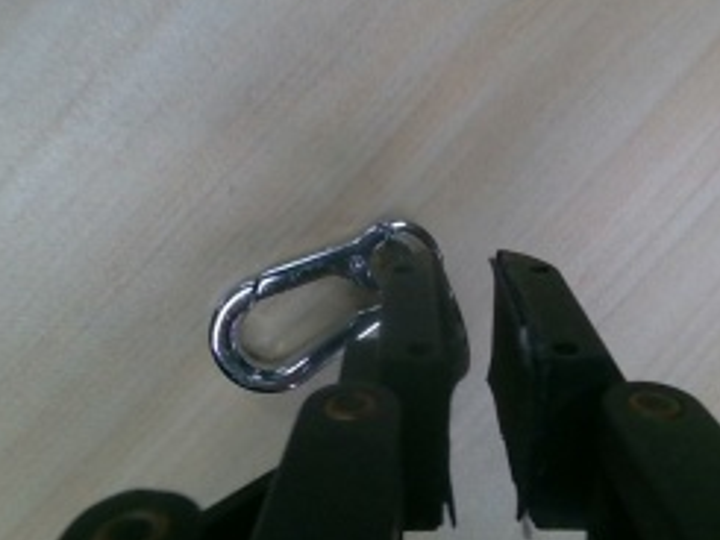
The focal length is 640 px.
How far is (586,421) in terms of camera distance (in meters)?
0.076

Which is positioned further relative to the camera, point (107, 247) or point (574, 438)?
point (107, 247)

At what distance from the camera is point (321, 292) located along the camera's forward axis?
5.23 inches

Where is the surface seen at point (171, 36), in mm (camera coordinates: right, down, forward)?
(-34, -42, 118)

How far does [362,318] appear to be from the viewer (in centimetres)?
13.2

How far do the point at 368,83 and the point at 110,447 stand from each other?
8.9 centimetres

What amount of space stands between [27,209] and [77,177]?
11 millimetres

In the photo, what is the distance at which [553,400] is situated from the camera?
0.076 meters

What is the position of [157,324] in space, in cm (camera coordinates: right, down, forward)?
(-4.0, 1.1, 12.8)

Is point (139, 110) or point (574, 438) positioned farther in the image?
point (139, 110)

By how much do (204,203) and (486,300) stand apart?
6.1cm

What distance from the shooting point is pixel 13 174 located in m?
0.118

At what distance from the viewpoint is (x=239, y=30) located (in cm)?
12.0

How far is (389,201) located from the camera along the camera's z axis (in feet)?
0.431

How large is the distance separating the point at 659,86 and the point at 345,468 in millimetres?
117

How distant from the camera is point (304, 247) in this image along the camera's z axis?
130 mm

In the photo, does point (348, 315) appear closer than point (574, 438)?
No

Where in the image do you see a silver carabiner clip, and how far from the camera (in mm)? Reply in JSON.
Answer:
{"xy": [304, 265], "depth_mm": 129}
